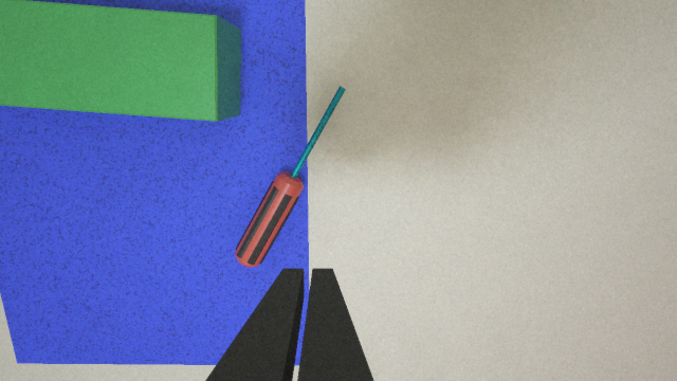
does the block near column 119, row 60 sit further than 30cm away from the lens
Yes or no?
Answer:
no
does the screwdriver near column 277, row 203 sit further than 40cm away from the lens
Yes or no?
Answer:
no
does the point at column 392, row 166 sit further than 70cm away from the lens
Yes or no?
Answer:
no
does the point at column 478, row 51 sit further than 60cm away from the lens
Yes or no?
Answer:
no
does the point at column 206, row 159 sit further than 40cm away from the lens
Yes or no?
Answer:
no
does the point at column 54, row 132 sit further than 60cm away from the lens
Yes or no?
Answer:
no
